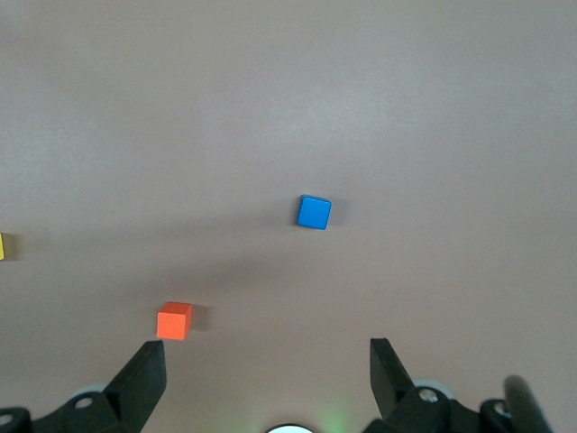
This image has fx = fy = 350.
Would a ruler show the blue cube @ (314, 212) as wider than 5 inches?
Nope
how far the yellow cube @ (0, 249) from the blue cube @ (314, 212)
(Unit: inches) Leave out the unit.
22.9
